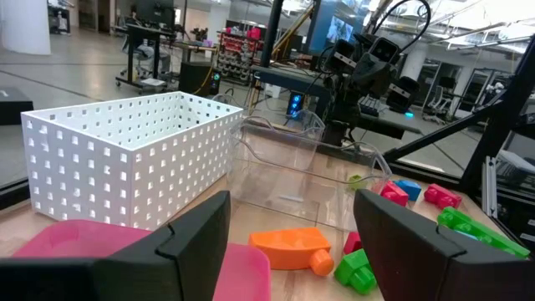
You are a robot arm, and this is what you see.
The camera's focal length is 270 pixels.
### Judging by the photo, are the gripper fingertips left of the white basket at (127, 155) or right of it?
right

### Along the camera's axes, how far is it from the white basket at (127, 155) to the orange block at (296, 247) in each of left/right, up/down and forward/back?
16.8 cm to the right, 10.8 cm down, 5.8 cm forward

